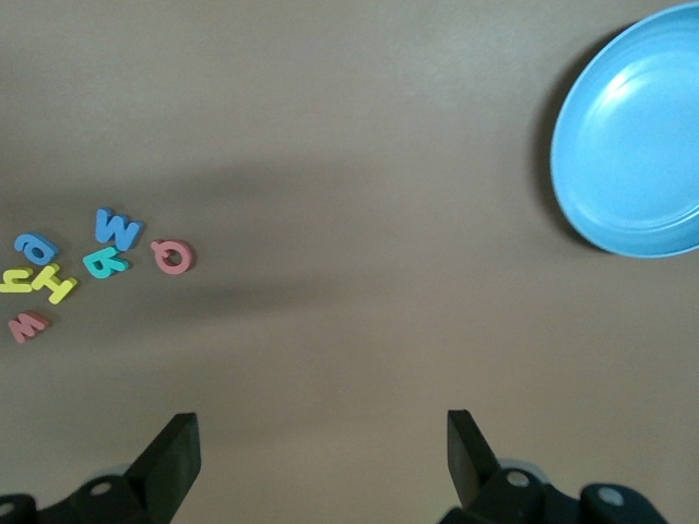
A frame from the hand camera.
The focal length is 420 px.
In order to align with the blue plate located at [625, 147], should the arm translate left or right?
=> right
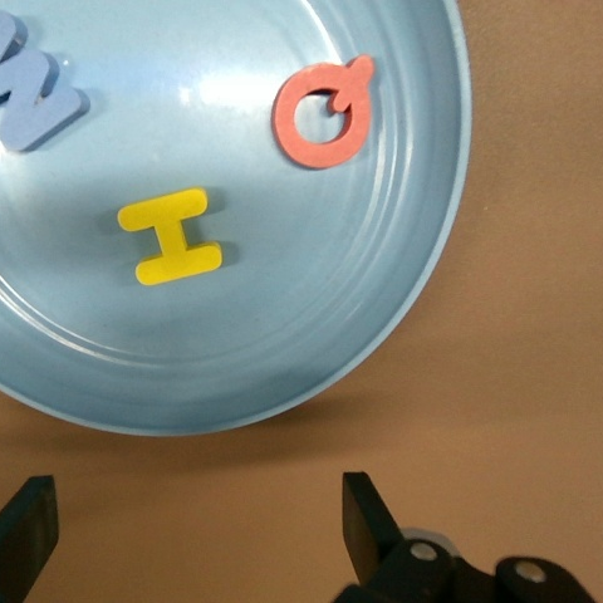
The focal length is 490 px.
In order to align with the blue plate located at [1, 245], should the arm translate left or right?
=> left
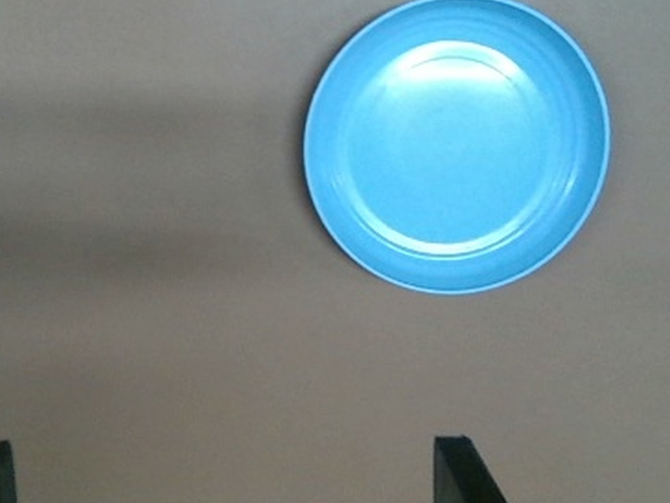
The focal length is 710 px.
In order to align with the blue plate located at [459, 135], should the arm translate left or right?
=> right
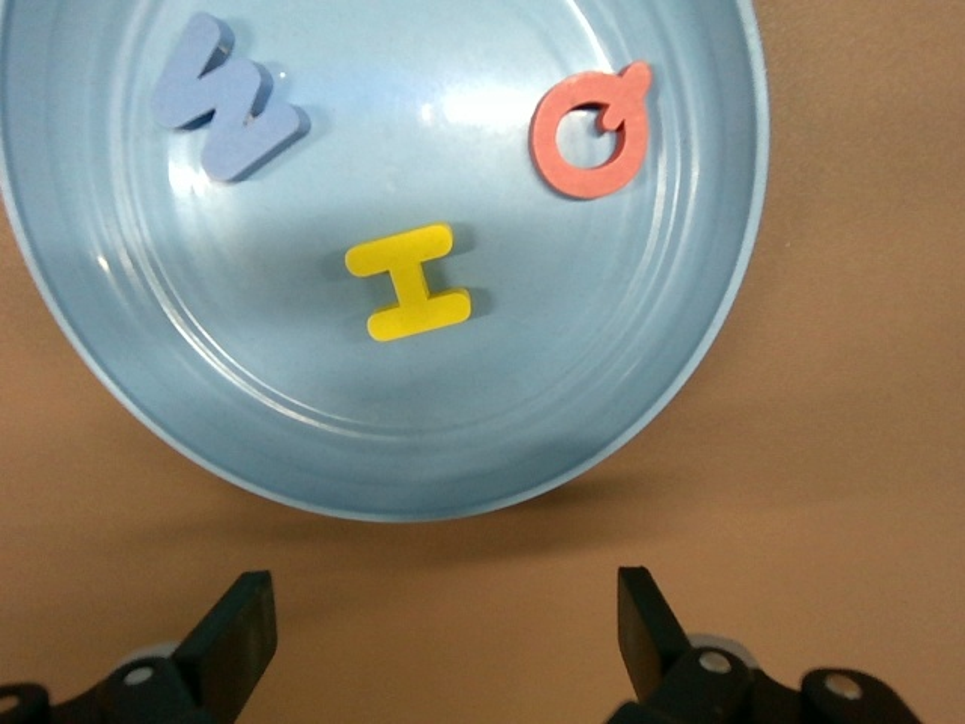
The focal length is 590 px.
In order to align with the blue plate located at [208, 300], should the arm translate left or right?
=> left
